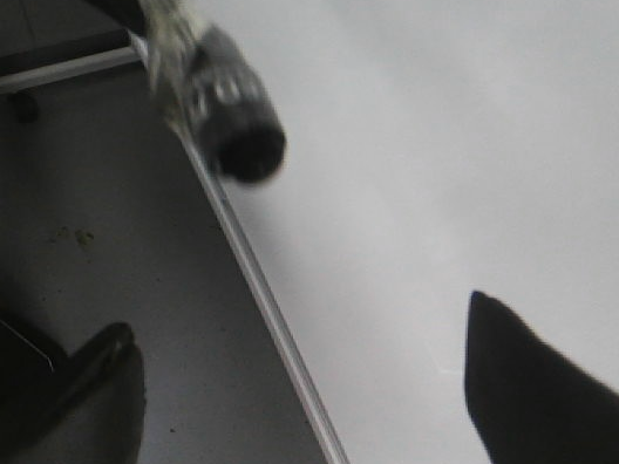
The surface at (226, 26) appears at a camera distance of 43 cm.
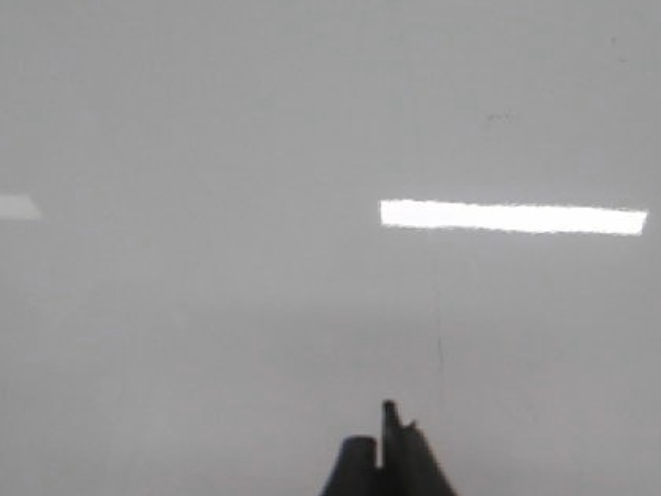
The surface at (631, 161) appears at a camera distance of 30 cm.
